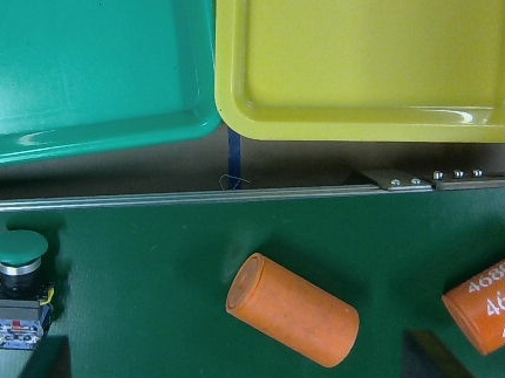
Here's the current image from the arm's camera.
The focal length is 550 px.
Question: How far must I push the gripper forward so the fingertips line up with the green button at pixel x=16, y=247?
Answer: 8.2 inches forward.

Question: Where does the green button at pixel x=16, y=247 sit laterally compared with the fingertips?
Answer: Close to 5.2 inches to the left.

